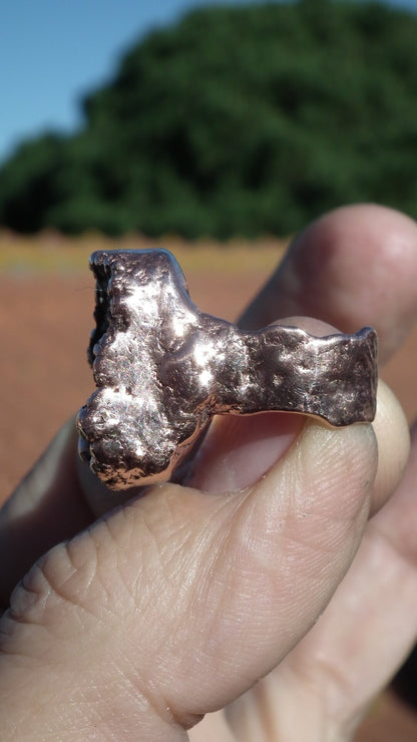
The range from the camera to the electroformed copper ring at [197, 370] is 10.7 centimetres.
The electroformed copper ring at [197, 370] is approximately 2.2 centimetres in width.
